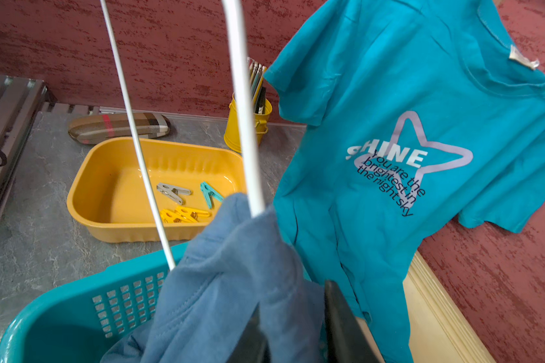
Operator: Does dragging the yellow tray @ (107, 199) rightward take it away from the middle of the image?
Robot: No.
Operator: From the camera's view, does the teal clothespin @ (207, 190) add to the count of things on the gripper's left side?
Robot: Yes.
